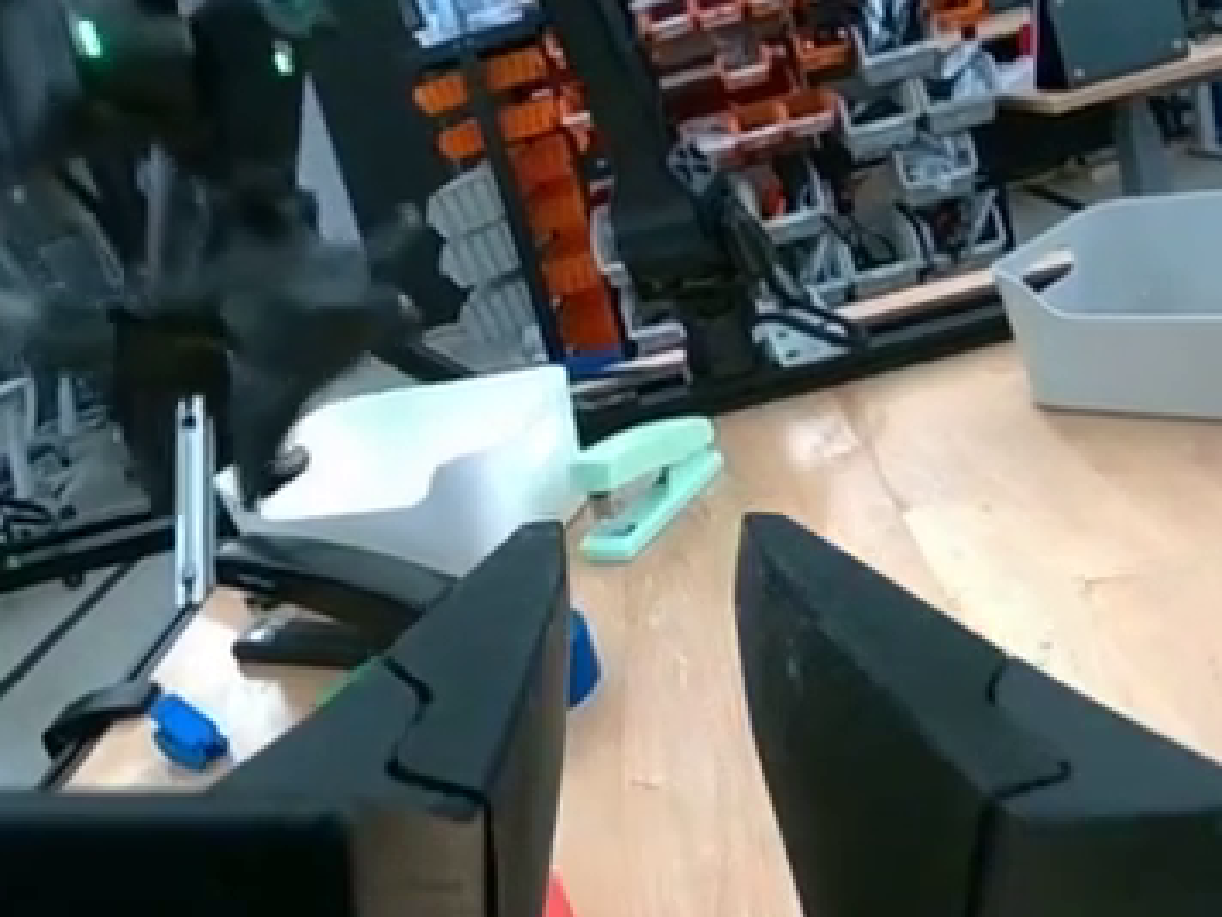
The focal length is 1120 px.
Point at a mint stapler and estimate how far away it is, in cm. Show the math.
Pixel: (647, 468)
Endpoints: (631, 432), (658, 531)
Size in pixels = sqrt((658 - 631)^2 + (531 - 432)^2) = 103 px
Physical size: about 5.6 cm
Depth = focal length * physical size / size in pixels = 1120 * 5.6 / 103 = 60.9 cm
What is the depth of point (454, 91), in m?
2.807
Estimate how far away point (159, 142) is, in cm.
40.5
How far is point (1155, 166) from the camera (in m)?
2.449
